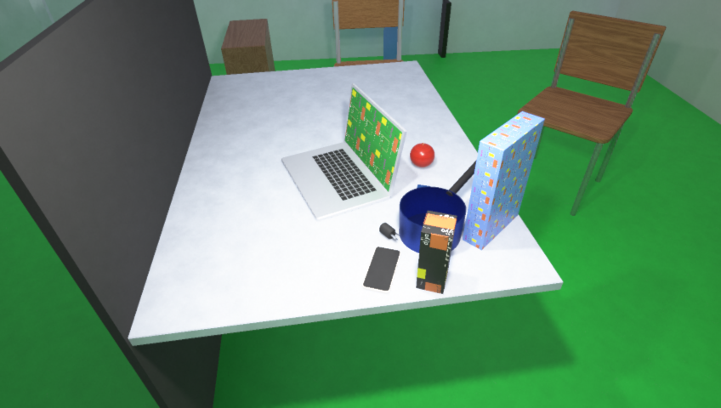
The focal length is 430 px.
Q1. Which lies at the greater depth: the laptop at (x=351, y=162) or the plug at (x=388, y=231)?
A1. laptop

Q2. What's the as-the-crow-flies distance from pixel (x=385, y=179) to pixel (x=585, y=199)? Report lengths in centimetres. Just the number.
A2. 155

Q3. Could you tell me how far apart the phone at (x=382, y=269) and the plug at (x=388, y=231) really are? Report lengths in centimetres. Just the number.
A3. 12

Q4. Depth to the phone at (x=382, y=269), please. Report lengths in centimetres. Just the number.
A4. 105

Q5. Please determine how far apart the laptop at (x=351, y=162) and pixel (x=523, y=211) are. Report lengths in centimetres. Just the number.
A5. 124

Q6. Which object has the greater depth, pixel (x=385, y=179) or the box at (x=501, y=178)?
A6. pixel (x=385, y=179)

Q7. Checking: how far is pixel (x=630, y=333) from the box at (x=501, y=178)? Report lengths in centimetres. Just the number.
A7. 116

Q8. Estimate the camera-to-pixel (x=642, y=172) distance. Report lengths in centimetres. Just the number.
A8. 249

